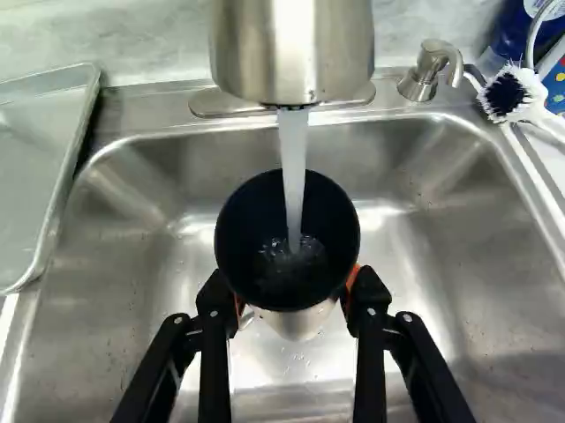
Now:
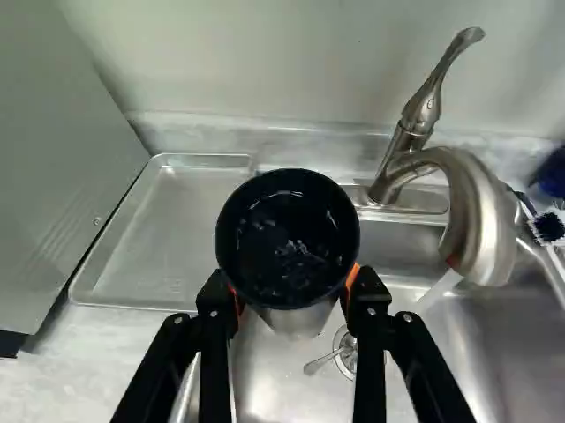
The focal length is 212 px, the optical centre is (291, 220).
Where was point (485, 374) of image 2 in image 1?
[437, 294]
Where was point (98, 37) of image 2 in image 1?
out of view
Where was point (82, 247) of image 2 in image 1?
out of view
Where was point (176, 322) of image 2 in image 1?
on the gripper
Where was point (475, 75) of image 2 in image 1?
out of view
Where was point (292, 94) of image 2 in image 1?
out of view
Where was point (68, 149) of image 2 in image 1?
out of view
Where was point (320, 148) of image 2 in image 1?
[184, 30]
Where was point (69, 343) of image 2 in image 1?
out of view
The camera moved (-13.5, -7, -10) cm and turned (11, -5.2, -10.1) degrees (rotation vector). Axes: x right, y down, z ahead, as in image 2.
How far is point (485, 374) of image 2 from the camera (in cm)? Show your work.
Match in image 1: (437, 294)
Lens distortion: too large to triangulate
Depth by eye ≈ 40.8 cm
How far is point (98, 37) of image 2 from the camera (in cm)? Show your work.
Match in image 1: out of view, so can't triangulate
Depth by eye ≈ 33.0 cm
